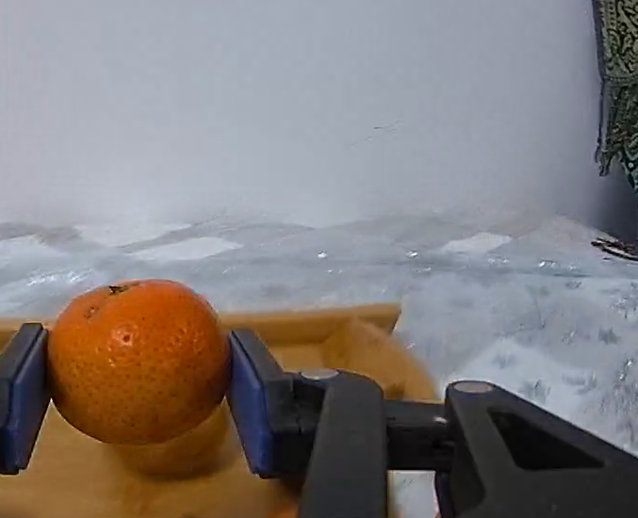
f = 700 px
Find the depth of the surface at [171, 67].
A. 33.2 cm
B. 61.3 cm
B

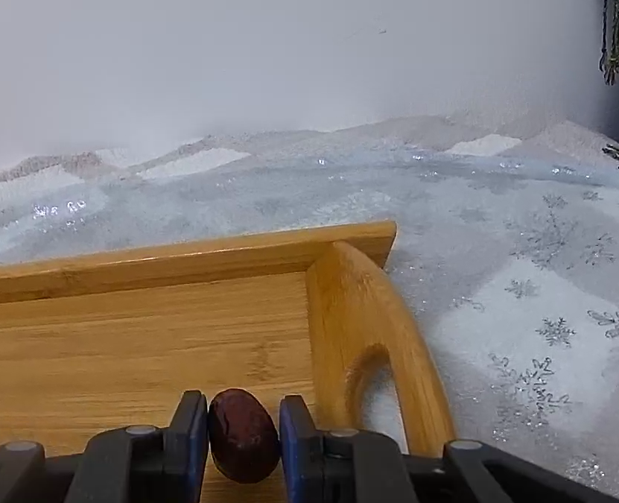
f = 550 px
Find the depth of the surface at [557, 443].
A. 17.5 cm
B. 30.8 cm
A

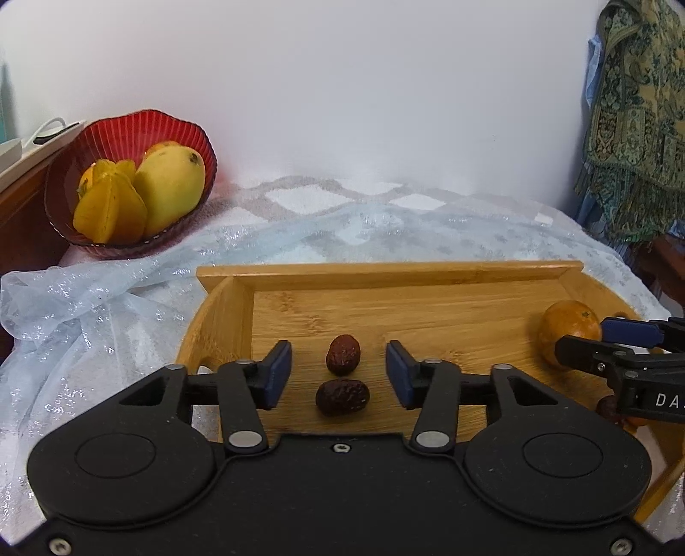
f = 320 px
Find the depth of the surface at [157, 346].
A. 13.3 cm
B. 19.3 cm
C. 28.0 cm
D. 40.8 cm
B

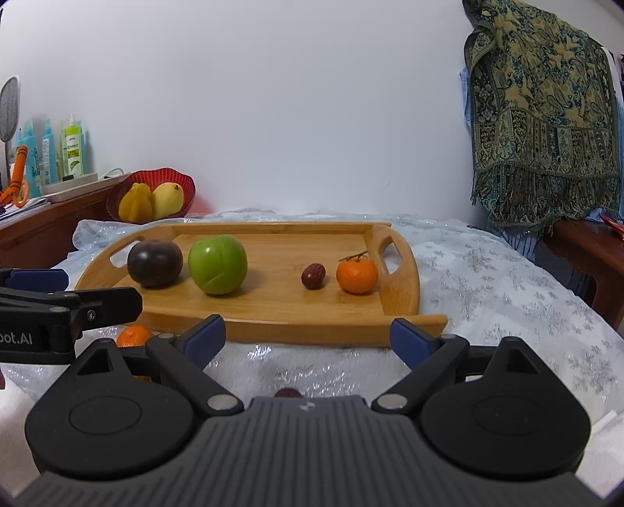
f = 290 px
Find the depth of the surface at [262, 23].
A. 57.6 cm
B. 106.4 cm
A

